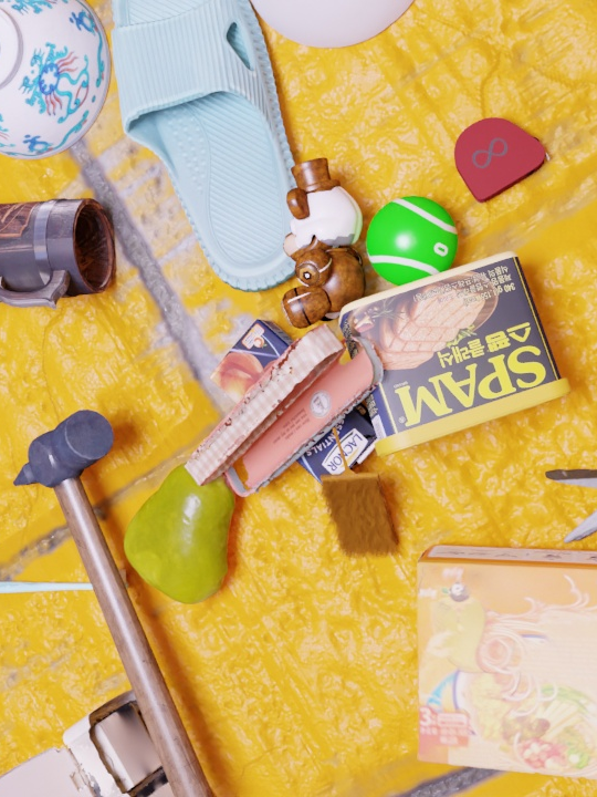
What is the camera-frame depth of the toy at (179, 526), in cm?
79.7
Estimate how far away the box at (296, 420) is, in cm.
71.0
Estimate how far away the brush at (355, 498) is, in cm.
73.7
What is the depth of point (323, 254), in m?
0.700
